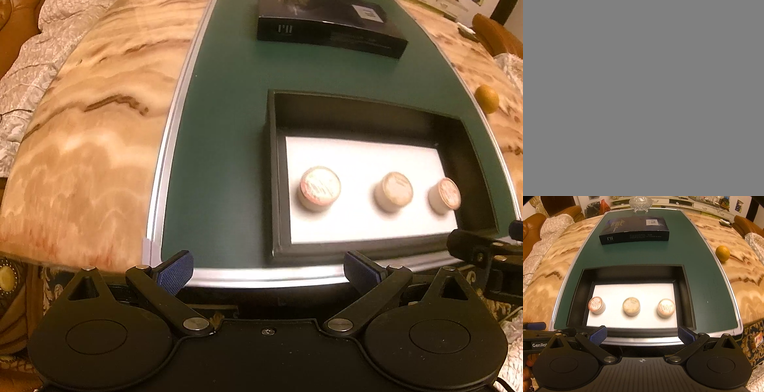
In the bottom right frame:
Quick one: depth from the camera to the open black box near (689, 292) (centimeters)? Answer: 22.4 centimeters.
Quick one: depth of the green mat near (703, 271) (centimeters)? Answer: 32.4 centimeters.
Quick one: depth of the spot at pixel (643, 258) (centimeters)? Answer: 35.6 centimeters.
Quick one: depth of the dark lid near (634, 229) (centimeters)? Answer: 37.1 centimeters.
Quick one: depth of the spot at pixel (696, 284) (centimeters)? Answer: 30.3 centimeters.
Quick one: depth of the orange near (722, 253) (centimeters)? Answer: 32.3 centimeters.
